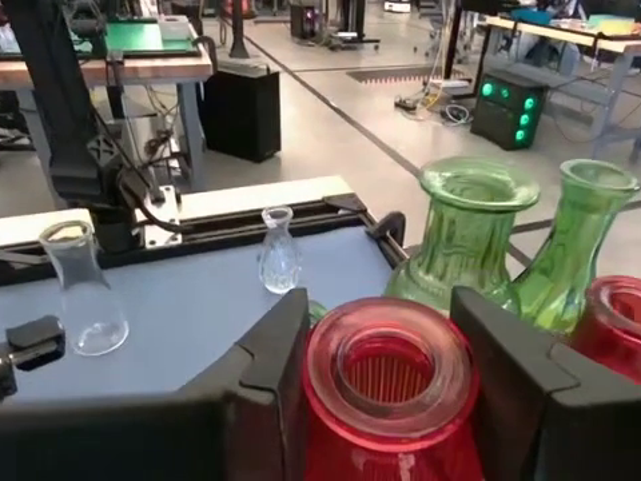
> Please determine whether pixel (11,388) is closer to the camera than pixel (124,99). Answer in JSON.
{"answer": true}
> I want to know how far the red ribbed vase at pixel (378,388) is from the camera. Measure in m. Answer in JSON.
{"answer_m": 0.1}
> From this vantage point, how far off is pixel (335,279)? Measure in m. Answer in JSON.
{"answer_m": 0.6}
